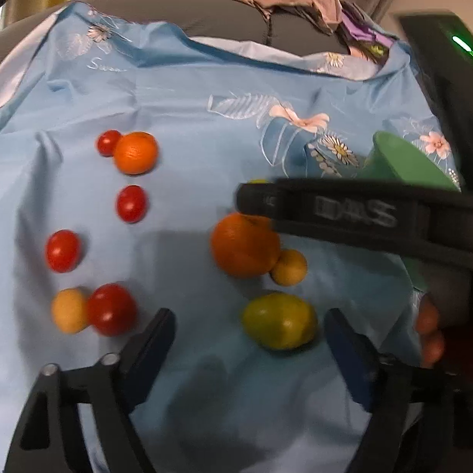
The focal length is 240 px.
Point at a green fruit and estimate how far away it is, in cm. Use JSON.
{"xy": [279, 320], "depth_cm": 12.4}
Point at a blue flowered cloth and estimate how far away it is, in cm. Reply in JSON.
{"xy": [234, 419], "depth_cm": 10.7}
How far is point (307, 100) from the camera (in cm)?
37.5
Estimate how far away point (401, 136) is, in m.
0.510
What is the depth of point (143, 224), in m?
0.163
